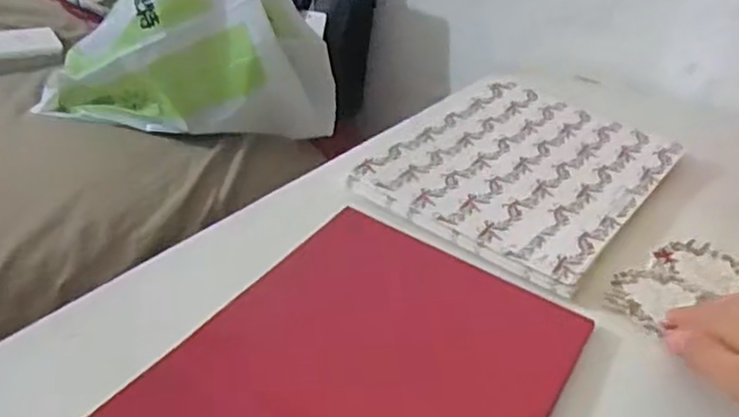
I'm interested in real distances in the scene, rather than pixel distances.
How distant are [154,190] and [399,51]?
39.2cm

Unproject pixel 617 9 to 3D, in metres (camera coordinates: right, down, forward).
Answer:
(0.260, -0.211, 0.756)

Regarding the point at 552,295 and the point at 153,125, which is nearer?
the point at 552,295

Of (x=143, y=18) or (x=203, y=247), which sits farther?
(x=143, y=18)

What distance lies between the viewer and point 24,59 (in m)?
0.869

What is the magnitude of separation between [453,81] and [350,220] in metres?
0.466

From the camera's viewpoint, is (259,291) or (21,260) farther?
(21,260)

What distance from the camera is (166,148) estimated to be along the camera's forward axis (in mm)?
734

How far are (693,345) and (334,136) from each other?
0.538 meters

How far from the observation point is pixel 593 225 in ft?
1.661

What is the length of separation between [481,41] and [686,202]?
371 millimetres

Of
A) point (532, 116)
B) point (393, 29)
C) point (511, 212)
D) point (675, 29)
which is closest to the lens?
point (511, 212)

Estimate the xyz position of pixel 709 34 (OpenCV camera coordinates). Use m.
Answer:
(0.336, -0.174, 0.721)

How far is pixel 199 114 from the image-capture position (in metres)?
0.724

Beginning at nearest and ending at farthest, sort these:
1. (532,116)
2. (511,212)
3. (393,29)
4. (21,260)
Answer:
(511,212) → (21,260) → (532,116) → (393,29)

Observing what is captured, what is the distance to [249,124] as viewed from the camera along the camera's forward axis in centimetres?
75.5

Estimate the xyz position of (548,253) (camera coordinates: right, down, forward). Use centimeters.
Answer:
(11.5, 2.9, 46.4)

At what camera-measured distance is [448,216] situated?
482mm

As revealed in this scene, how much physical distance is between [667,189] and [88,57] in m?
0.586

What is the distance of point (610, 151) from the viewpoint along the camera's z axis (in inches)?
23.79

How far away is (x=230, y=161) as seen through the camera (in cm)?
74.1

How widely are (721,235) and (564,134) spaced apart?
0.487ft

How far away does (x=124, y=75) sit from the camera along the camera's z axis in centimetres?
70.6
